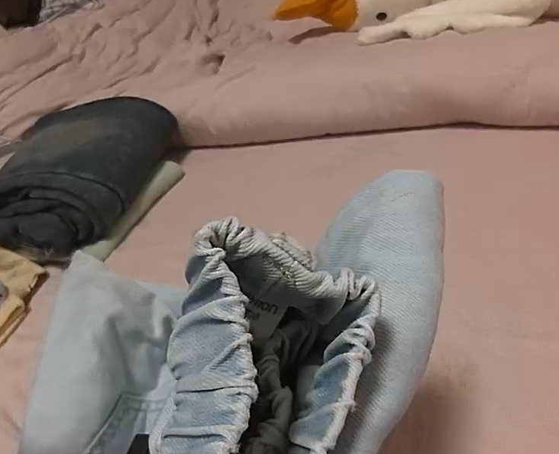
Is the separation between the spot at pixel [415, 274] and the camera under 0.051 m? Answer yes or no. no
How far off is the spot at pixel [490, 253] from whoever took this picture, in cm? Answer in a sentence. From the viewpoint of this photo, the spot at pixel [490, 253] is 29.7 cm away.
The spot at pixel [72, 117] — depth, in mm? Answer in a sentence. The estimated depth of the spot at pixel [72, 117] from the camera is 531 mm.
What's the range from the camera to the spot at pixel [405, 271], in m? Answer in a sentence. In camera coordinates, the spot at pixel [405, 271] has a depth of 0.121 m.
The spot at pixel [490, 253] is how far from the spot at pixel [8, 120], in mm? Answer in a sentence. The spot at pixel [8, 120] and the spot at pixel [490, 253] sit about 764 mm from each other.
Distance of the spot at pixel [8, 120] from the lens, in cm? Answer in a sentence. In this image, the depth of the spot at pixel [8, 120] is roughly 71.2 cm.
